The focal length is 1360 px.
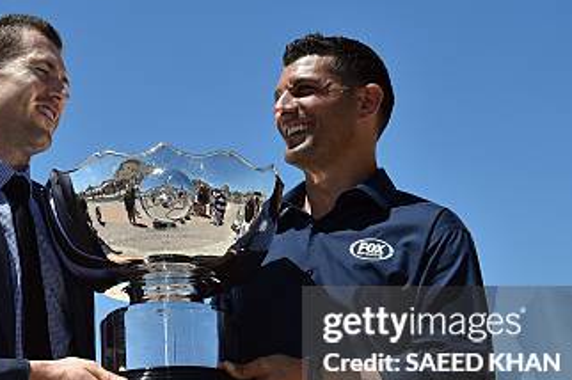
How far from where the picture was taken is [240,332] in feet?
13.3

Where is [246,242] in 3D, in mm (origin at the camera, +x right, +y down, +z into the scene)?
(-108, 142, 3689)

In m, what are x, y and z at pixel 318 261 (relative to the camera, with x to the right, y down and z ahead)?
(0.10, 0.22, 4.10)

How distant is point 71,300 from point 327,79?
1.25 m

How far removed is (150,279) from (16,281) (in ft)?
1.21

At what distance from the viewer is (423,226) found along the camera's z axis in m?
4.07

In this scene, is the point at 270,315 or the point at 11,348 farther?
the point at 270,315

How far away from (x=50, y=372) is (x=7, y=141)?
0.74 metres

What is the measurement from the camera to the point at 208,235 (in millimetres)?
3584

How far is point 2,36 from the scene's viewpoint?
12.0 feet

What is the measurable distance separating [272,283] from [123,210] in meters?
0.72

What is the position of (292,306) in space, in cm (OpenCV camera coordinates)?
(2, 34, 399)

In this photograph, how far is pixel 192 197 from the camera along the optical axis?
3.57 metres

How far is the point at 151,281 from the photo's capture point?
354cm

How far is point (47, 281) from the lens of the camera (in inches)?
138

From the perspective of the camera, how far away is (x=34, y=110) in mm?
3583

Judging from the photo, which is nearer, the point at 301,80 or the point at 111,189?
the point at 111,189

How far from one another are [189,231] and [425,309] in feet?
2.47

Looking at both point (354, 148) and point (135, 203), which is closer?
point (135, 203)

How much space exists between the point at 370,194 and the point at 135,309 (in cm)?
109

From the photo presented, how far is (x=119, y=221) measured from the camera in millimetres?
3532
